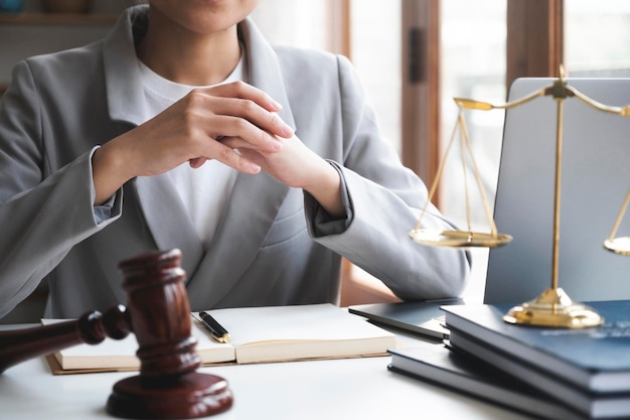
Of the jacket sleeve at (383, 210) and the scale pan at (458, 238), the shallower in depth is the scale pan.
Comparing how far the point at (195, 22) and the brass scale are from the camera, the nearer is the brass scale.
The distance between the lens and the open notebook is 147 centimeters.
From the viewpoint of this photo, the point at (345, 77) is 211 centimeters away.
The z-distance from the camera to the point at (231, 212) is 193 centimeters.
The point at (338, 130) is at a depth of 206 centimeters.
